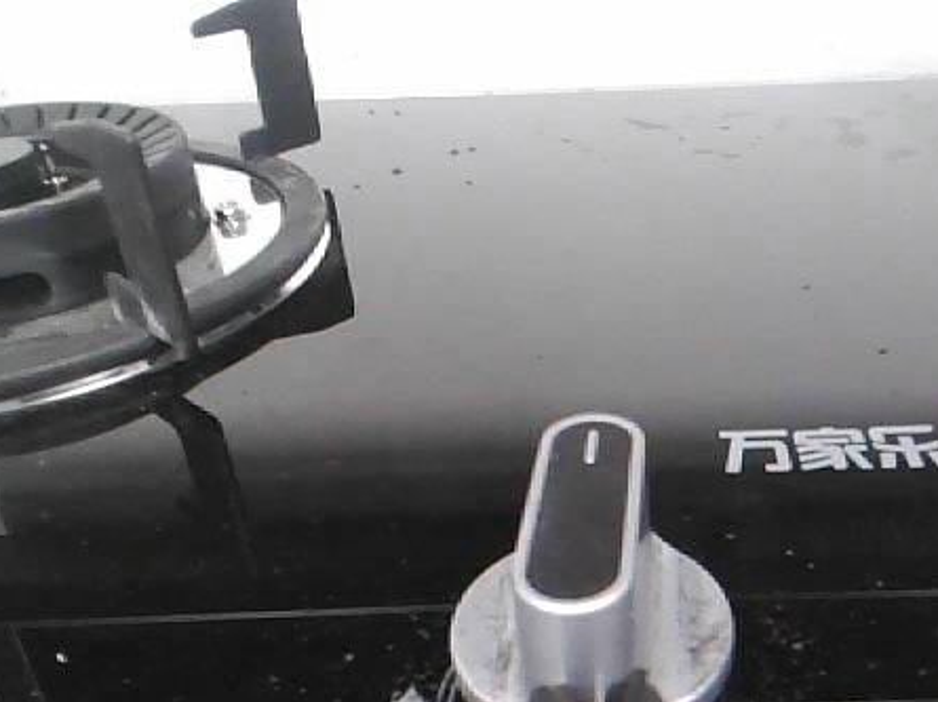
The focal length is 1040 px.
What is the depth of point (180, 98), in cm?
54.3
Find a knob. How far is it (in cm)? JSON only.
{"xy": [591, 601], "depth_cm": 13.0}
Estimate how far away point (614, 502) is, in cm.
14.5
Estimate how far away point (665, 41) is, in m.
0.53
